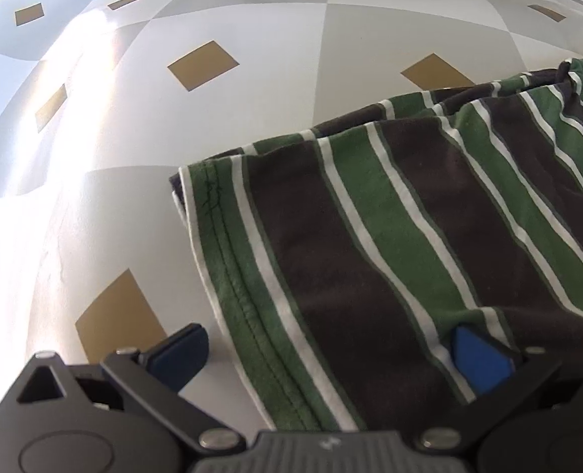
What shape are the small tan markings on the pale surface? Diamonds or squares
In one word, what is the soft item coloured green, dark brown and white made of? Fabric
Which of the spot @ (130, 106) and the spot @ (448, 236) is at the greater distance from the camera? spot @ (130, 106)
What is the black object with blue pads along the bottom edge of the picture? A robot gripper
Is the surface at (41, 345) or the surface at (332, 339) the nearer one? surface at (332, 339)
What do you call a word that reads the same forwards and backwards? A palindrome
